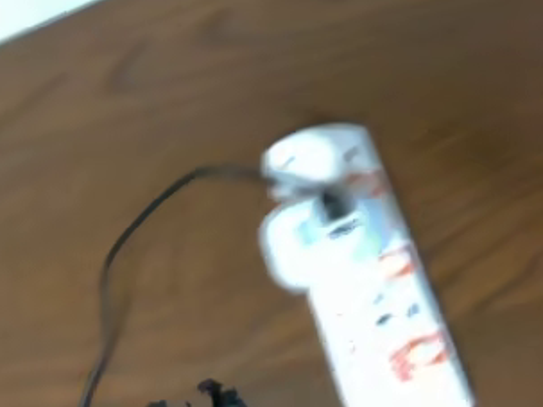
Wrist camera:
* **Euclidean the spot at (x=506, y=18)–the socket at (x=370, y=293):** 22.4 centimeters
* **the spot at (x=226, y=97) depth estimate:** 46.4 centimeters
* **the socket at (x=370, y=293) z-depth:** 37.2 centimeters
* **measured distance the spot at (x=106, y=51) to the spot at (x=95, y=85):** 3.4 centimeters
* **the spot at (x=106, y=51) depth estimate:** 50.2 centimeters
* **spatial distance the spot at (x=156, y=221) to the spot at (x=323, y=165):** 13.2 centimeters
* **spatial distance the spot at (x=226, y=97) to the spot at (x=106, y=226):** 13.9 centimeters
